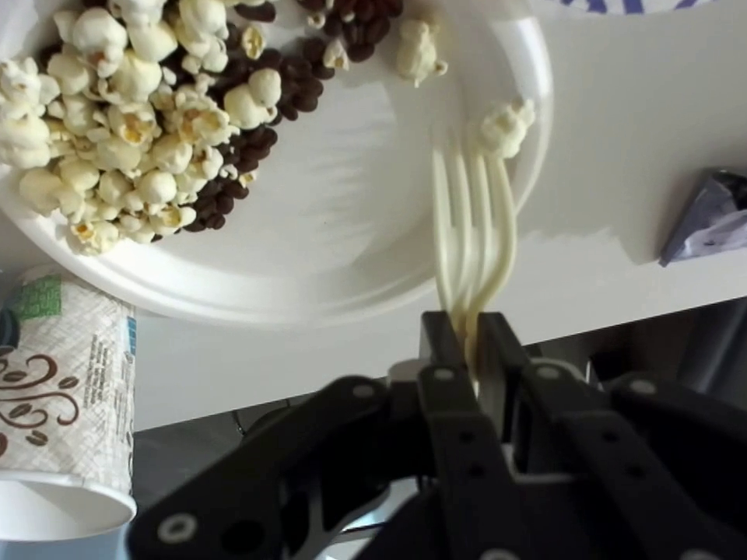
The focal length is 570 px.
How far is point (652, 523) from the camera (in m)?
0.076
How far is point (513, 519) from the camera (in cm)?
7.6
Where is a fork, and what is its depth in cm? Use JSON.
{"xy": [471, 195], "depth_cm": 17.2}
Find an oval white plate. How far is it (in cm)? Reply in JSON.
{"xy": [316, 259], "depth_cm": 30.0}
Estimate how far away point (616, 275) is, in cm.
34.3
